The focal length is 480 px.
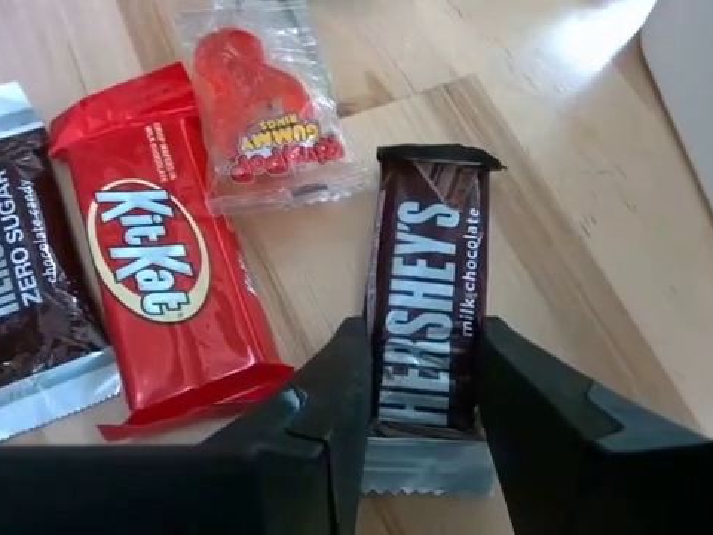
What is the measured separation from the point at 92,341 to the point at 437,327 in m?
0.07

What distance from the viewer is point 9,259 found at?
108 millimetres

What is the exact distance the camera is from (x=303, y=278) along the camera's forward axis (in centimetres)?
11.6

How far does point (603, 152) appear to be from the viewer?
132mm

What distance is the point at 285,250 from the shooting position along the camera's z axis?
11.8cm

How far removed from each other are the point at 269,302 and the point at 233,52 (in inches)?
2.50

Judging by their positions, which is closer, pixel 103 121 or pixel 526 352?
pixel 526 352

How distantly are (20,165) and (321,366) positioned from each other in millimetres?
90

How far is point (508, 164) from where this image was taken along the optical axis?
0.424 feet

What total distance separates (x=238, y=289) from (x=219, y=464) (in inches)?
2.95

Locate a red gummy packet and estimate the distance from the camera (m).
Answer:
(259, 107), 0.118 m

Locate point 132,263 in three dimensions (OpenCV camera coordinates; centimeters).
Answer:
(-4.9, -0.1, 10.9)

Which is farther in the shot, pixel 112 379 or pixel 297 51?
pixel 297 51

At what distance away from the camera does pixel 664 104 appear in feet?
0.46

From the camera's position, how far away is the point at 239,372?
10.3cm

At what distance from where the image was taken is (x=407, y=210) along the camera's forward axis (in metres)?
0.11

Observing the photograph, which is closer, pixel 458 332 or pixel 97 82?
pixel 458 332

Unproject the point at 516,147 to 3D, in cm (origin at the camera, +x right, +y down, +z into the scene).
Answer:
(4.4, -3.3, 13.1)
